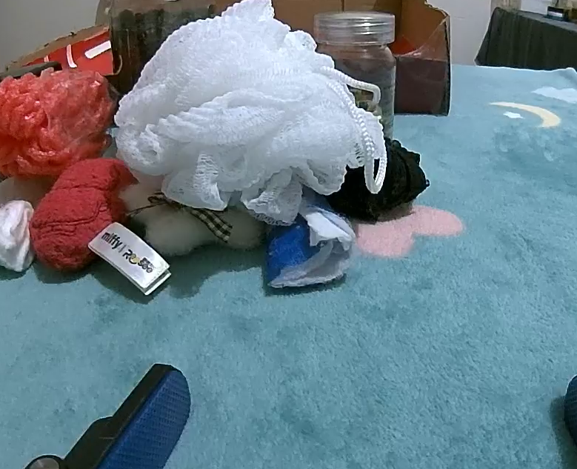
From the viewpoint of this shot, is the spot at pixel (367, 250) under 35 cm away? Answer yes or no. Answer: yes
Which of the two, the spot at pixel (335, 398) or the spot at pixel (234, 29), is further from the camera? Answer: the spot at pixel (234, 29)
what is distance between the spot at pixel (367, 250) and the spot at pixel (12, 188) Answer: approximately 16.8 cm
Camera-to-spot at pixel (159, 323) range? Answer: approximately 13.6 cm
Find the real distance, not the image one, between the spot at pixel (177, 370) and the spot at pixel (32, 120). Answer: approximately 12.7 cm
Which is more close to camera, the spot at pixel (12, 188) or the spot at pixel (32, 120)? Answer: the spot at pixel (32, 120)
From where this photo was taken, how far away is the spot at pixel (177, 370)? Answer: approximately 10.5 cm
